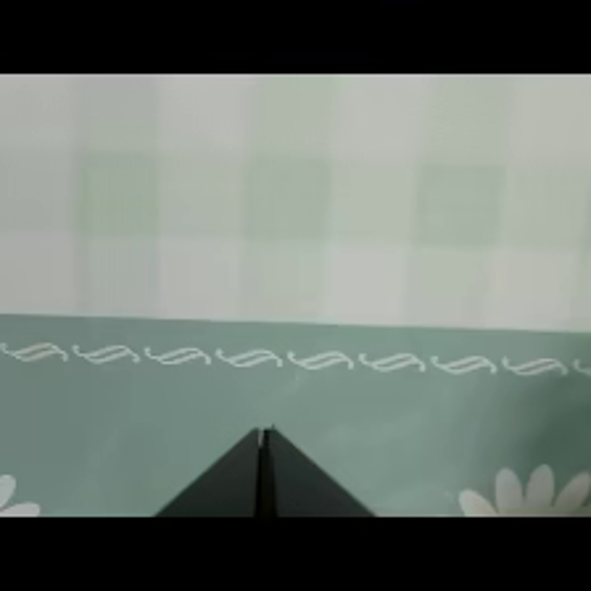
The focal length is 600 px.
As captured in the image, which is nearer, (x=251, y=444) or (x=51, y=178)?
(x=251, y=444)

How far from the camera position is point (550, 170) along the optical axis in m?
0.298

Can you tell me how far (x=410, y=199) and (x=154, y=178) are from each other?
0.128 metres

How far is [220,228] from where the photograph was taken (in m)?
0.304

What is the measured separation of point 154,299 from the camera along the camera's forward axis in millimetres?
310

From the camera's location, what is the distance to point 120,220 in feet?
0.995

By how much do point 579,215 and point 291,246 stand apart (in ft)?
0.470

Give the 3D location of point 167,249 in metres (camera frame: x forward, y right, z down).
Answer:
(0.305, -0.045, -0.040)

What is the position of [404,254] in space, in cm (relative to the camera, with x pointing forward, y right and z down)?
(30.6, 7.5, -3.7)

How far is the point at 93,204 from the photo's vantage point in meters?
0.302

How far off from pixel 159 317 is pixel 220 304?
1.26 inches

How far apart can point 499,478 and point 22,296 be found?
272 mm

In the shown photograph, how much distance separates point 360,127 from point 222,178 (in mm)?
71

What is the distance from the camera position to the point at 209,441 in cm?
32.3

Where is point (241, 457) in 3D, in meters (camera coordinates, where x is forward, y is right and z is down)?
(0.168, -0.004, 0.036)

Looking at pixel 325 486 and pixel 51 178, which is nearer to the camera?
pixel 325 486

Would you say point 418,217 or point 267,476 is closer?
point 267,476

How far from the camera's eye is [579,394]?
0.320 m

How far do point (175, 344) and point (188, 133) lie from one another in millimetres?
106

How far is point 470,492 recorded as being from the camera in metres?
0.332

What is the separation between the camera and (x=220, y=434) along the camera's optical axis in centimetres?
32.2
